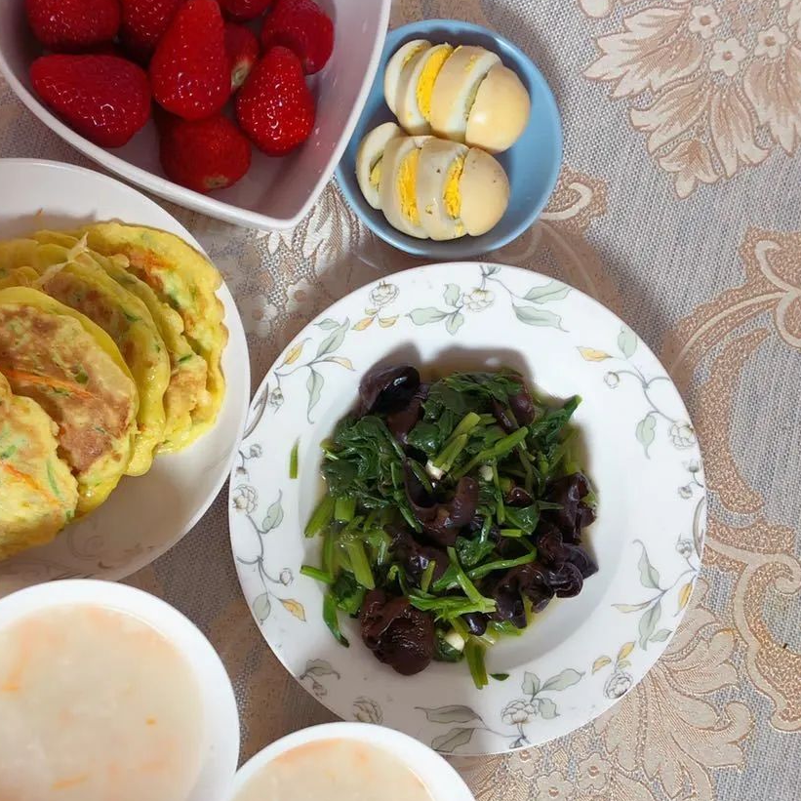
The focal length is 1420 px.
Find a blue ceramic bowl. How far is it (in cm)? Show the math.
Pixel: (517, 158)
Edges: (455, 257), (483, 26)
Span in the image = sqrt((483 - 455)^2 + (257 - 26)^2) = 233 px
Real span ≈ 10.2 cm
Distance = focal length * real span / span in the image = 1420 * 10.2 / 233 = 62.2 cm
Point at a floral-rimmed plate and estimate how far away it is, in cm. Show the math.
Pixel: (614, 461)
Edges: (365, 289), (592, 715)
Span in the image = sqrt((592 - 365)^2 + (715 - 289)^2) = 483 px
Real span ≈ 20.9 cm
Distance = focal length * real span / span in the image = 1420 * 20.9 / 483 = 61.4 cm
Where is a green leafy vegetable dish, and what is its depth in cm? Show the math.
Pixel: (448, 515)
Edges: (386, 661), (509, 372)
Span in the image = sqrt((509 - 386)^2 + (661 - 372)^2) = 314 px
Real span ≈ 13.5 cm
Distance = focal length * real span / span in the image = 1420 * 13.5 / 314 = 61.1 cm
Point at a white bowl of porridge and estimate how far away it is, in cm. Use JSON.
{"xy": [73, 741], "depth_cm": 55.5}
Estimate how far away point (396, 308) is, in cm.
60.9
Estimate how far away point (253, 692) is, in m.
0.63
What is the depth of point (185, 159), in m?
0.59
